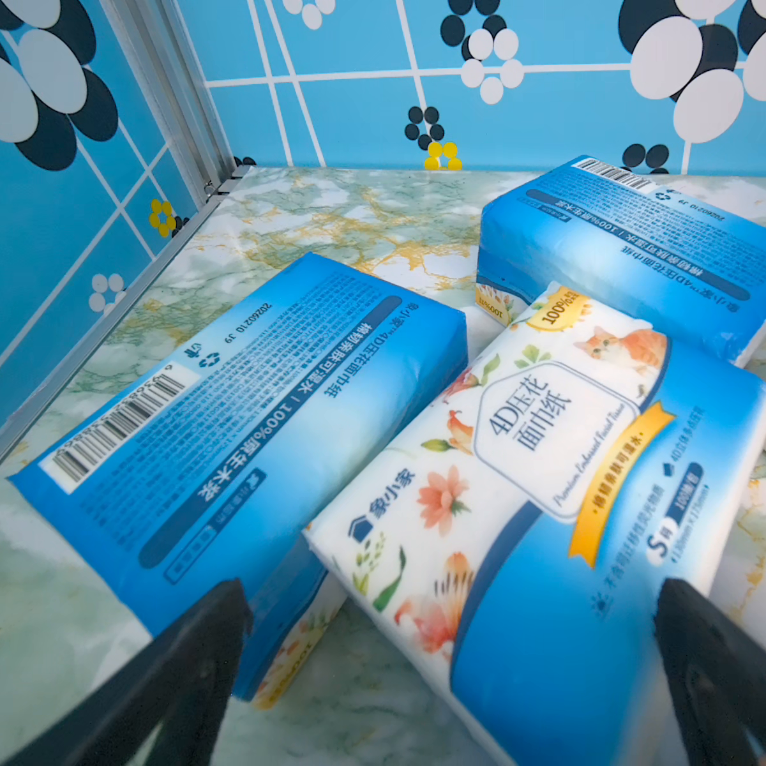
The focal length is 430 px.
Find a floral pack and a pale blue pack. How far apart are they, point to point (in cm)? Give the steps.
Floral pack: pixel (555, 490), depth ≈ 11.7 cm
Pale blue pack: pixel (189, 480), depth ≈ 12.4 cm
Offset across the image ≈ 10.4 cm
Depth offset = 12.4 - 11.7 = 0.7 cm
Total distance = √(offset across the image² + depth offset²) = √(10.4² + 0.7²) = 10.4 cm
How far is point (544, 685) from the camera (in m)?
0.091
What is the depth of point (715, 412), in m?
0.132
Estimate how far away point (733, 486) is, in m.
0.119
